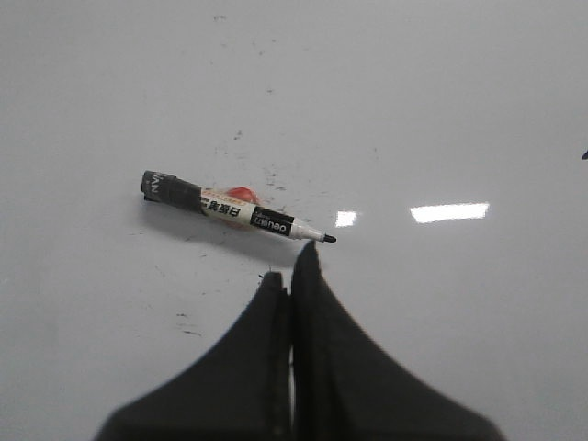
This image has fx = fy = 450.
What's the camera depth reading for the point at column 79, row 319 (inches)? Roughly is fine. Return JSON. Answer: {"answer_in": 13}
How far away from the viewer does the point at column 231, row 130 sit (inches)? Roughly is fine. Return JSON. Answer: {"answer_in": 13}
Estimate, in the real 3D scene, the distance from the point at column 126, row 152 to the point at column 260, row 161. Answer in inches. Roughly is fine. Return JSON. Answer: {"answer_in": 4}
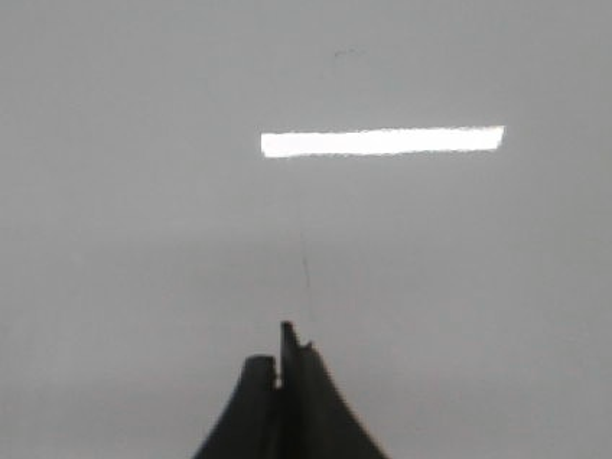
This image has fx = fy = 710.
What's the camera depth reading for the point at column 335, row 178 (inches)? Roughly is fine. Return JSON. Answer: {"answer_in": 12}
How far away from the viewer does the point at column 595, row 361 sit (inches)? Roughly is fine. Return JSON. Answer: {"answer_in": 13}
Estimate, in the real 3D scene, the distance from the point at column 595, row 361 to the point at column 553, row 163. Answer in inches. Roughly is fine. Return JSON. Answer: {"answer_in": 4}
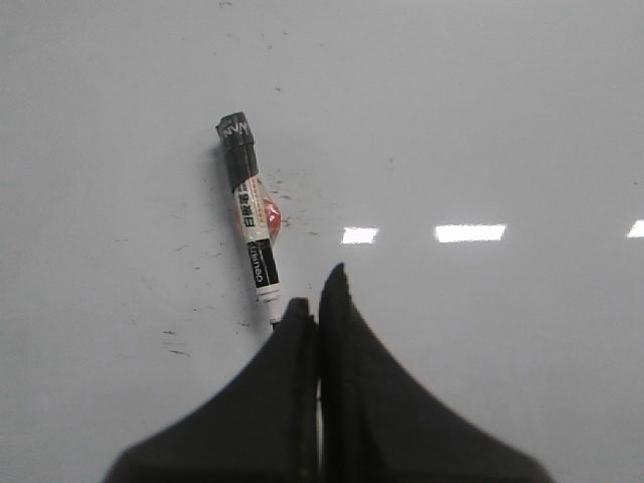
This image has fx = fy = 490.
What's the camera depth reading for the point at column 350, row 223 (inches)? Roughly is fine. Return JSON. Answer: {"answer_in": 13}
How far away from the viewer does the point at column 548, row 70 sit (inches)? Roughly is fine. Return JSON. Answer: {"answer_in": 14}
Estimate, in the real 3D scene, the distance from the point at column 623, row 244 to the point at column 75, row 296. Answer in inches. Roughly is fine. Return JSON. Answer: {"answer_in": 14}
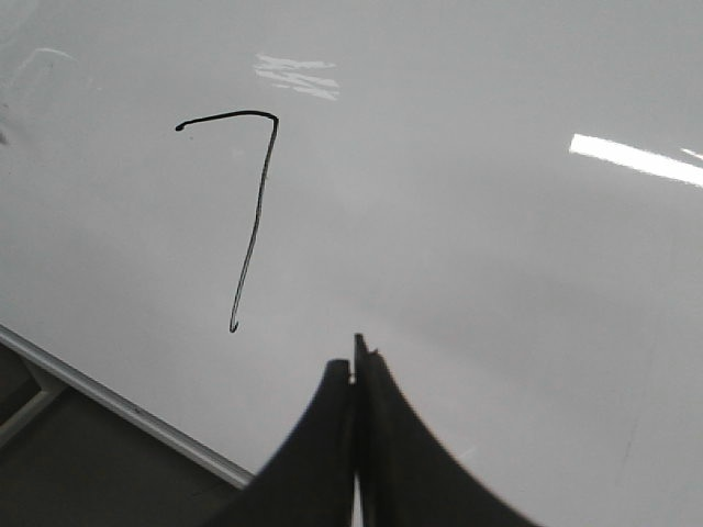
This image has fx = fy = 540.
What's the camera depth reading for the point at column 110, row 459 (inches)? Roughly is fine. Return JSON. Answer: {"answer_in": 45}
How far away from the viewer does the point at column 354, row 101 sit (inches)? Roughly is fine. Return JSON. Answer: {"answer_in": 14}
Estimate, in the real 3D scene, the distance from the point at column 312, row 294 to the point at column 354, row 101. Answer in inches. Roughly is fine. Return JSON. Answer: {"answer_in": 6}
